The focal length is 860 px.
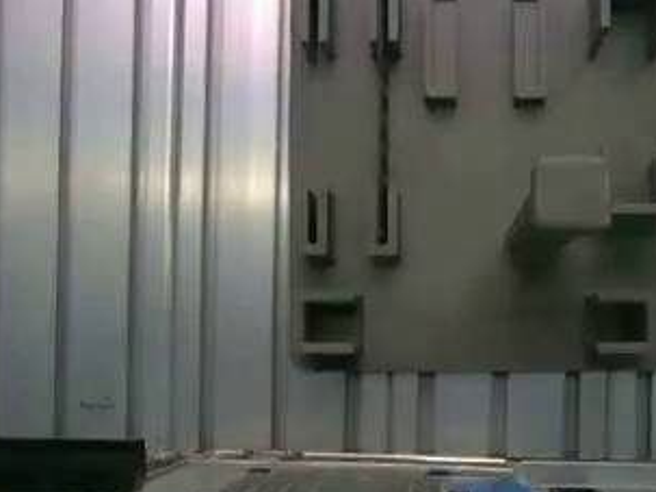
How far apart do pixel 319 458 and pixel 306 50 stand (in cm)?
21.9

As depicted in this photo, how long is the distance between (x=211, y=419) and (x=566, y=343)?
19.8 cm

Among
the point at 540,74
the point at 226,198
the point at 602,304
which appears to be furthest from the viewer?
the point at 226,198

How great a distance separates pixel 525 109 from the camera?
46.6cm

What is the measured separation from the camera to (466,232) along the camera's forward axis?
465 mm

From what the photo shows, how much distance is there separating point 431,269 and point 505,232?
4.5cm

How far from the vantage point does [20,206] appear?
50.7 centimetres

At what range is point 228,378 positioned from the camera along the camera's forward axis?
479 millimetres

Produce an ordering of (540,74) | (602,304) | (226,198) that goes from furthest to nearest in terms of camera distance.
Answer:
(226,198), (540,74), (602,304)

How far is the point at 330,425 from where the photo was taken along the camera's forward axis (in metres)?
0.468

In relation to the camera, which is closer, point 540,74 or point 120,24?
point 540,74

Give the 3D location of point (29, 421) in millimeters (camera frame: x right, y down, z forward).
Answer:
(-163, 98, 492)

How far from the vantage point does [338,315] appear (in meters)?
0.460

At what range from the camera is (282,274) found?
486 mm

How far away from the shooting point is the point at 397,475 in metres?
0.380

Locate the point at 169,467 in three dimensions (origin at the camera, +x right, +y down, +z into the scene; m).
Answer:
(-0.075, 0.106, 0.417)

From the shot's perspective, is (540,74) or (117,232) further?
(117,232)

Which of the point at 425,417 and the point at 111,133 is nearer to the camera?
the point at 425,417

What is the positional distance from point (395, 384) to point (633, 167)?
17.5 cm

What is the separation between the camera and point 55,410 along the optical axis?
0.490m

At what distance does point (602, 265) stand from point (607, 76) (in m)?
0.102

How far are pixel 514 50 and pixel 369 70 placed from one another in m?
0.079

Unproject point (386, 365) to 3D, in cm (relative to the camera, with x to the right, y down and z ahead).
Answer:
(3.2, 6.4, 46.2)
